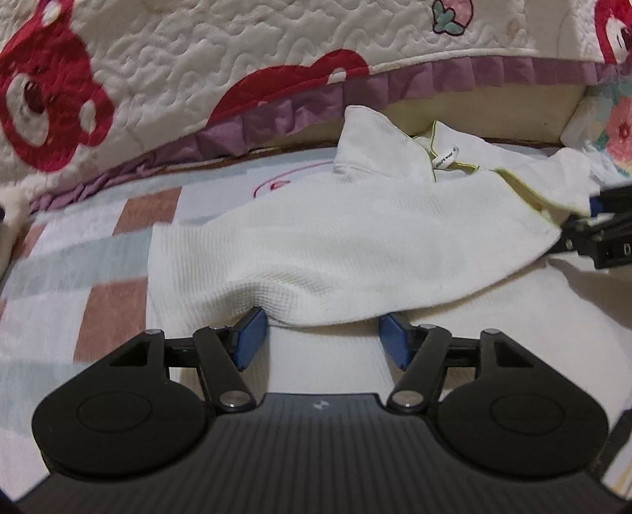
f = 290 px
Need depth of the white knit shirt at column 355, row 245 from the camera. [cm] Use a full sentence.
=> From the viewpoint of this photo, the white knit shirt at column 355, row 245 is 17.9 cm away.
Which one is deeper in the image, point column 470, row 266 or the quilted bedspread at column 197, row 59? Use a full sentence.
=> Depth comparison of the quilted bedspread at column 197, row 59 and point column 470, row 266: the farther is the quilted bedspread at column 197, row 59.
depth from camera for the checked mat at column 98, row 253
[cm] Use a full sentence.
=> The camera sees the checked mat at column 98, row 253 at a depth of 21.9 cm.
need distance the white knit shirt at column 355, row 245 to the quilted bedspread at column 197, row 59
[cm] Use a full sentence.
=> Going straight from the white knit shirt at column 355, row 245 to the quilted bedspread at column 197, row 59 covers 25.7 cm.
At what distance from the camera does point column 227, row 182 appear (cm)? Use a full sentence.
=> From the lens, point column 227, row 182 is about 29.2 cm away.
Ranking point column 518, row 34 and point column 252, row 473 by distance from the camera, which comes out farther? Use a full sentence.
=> When point column 518, row 34 and point column 252, row 473 are compared by camera distance, the farther is point column 518, row 34.
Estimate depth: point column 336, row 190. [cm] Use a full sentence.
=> Point column 336, row 190 is at a depth of 24.3 cm.
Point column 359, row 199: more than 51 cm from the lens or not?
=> No.
